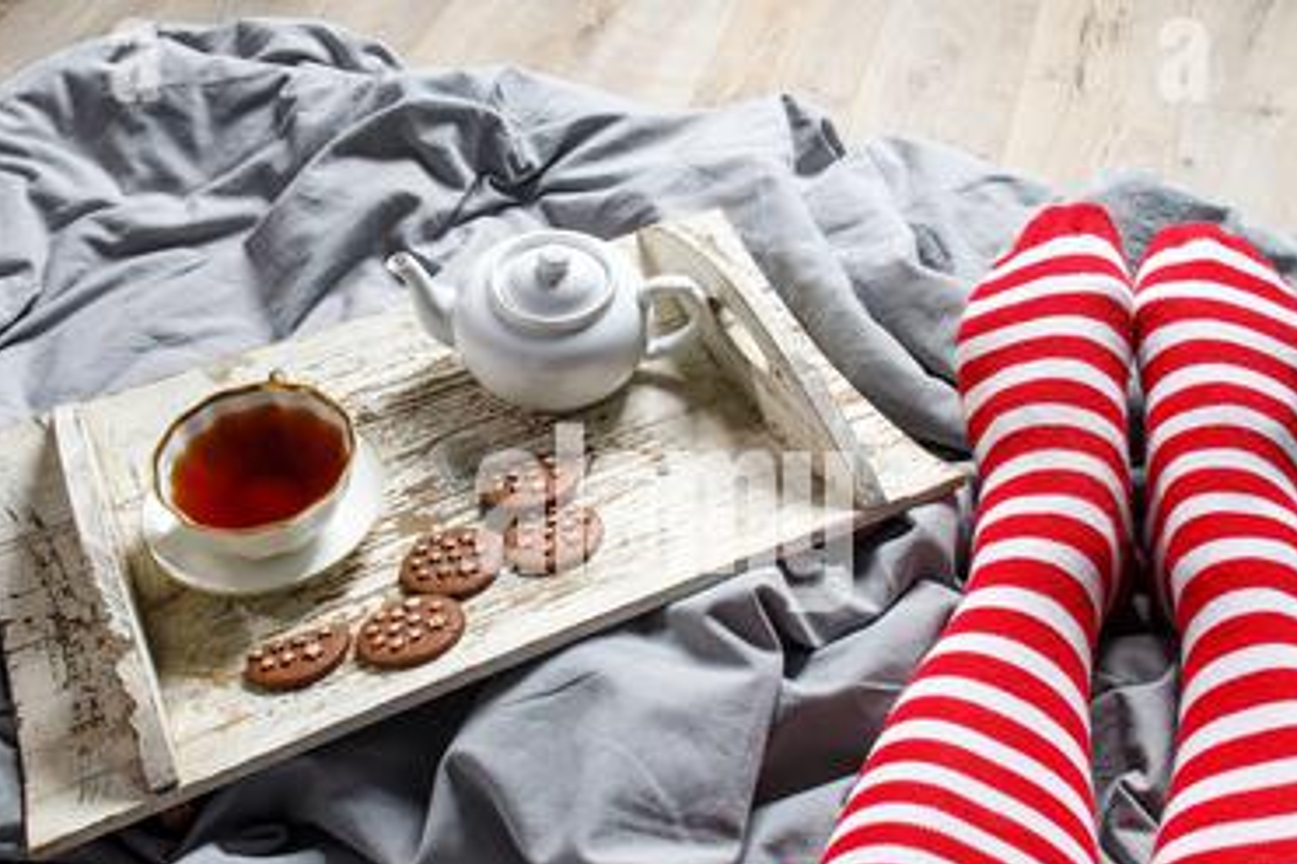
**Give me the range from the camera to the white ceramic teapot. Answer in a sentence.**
In this image, the depth of the white ceramic teapot is roughly 107.5 cm.

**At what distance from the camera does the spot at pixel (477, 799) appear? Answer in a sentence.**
Looking through the camera, the spot at pixel (477, 799) is about 101.9 cm away.

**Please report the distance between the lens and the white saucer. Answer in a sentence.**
Seen from the camera, the white saucer lies at a depth of 103.2 cm.

